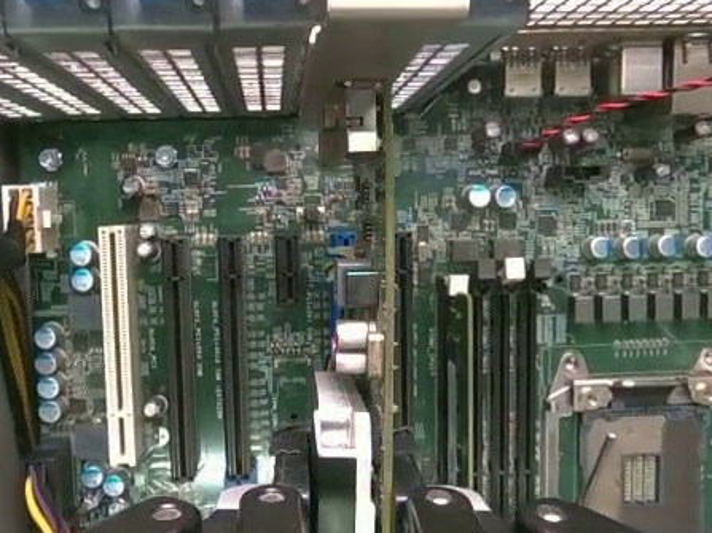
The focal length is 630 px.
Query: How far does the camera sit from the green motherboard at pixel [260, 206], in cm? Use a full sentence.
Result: In this image, the depth of the green motherboard at pixel [260, 206] is roughly 22.9 cm.
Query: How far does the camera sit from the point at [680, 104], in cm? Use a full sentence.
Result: In this image, the depth of the point at [680, 104] is roughly 21.5 cm.
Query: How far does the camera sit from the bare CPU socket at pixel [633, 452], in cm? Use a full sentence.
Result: In this image, the depth of the bare CPU socket at pixel [633, 452] is roughly 25.2 cm.
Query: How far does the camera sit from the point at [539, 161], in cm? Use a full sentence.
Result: In this image, the depth of the point at [539, 161] is roughly 24.0 cm.
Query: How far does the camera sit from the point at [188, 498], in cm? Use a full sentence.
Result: In this image, the depth of the point at [188, 498] is roughly 23.3 cm.
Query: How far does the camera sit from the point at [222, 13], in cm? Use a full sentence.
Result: In this image, the depth of the point at [222, 13] is roughly 12.0 cm.
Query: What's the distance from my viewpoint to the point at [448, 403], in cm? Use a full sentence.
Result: The z-distance from the camera to the point at [448, 403] is 24.1 cm.
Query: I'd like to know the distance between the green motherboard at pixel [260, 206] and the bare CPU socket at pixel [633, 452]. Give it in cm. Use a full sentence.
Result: The vector from the green motherboard at pixel [260, 206] to the bare CPU socket at pixel [633, 452] has a length of 17.3 cm.
